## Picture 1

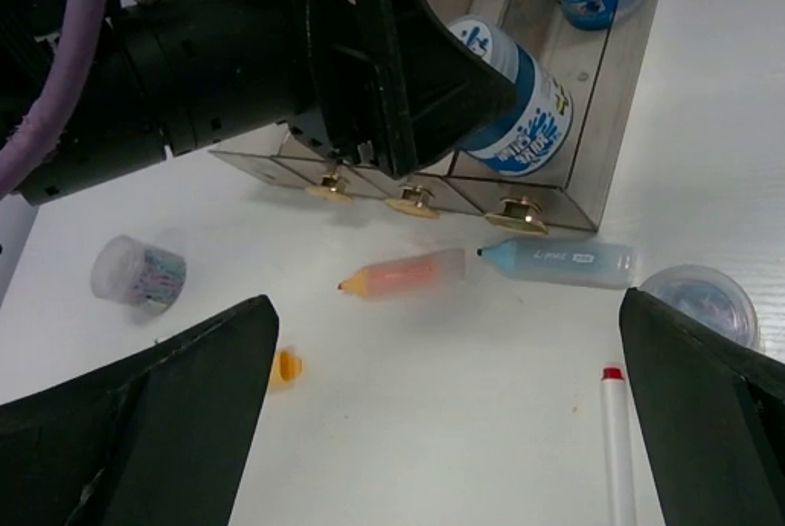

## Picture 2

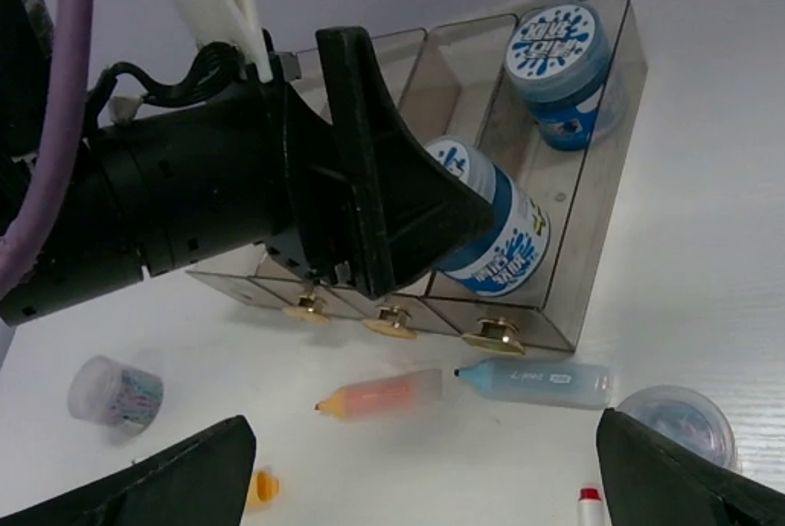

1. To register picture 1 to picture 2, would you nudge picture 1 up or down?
down
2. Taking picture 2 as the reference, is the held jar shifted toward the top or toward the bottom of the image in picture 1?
toward the top
